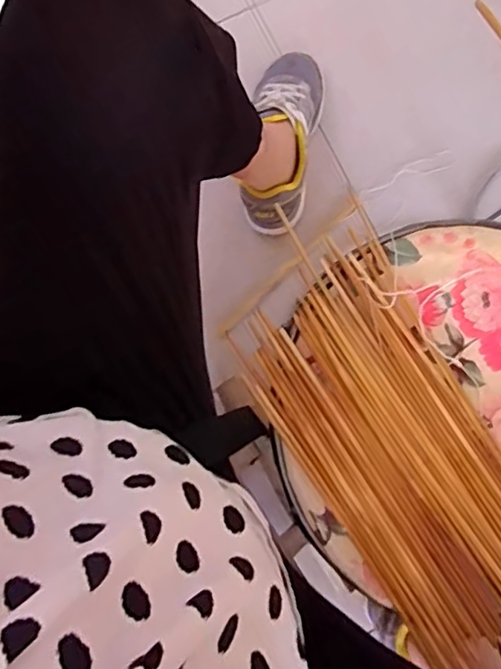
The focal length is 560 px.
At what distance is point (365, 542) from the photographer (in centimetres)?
42.0

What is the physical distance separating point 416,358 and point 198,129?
0.775 ft

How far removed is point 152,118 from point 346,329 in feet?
0.687

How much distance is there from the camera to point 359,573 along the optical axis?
427 mm

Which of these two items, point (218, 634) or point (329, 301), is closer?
point (218, 634)

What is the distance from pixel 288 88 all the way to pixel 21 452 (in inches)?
21.47

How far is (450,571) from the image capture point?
41.0 centimetres

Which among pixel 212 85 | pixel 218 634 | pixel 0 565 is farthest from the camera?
pixel 212 85

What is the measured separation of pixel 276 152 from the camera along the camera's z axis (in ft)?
2.118

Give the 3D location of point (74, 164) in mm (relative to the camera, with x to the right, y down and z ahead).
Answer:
(-122, -120, 396)

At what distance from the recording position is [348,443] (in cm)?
41.9

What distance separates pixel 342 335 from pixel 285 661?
0.194 metres

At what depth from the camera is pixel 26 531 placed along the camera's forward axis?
28.4 centimetres

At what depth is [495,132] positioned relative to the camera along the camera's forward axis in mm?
697

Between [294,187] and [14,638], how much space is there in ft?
1.762

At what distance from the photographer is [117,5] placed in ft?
1.075

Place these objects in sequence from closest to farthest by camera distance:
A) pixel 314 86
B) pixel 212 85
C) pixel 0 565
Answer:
pixel 0 565 < pixel 212 85 < pixel 314 86

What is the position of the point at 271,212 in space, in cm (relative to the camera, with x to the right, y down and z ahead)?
(2.7, -15.4, 69.2)

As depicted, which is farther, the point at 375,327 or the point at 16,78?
the point at 375,327

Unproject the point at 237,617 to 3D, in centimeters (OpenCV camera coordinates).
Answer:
(-0.3, 13.9, 32.6)

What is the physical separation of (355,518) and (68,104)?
1.128 ft

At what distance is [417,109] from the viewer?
2.355 ft

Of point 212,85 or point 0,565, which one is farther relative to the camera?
point 212,85
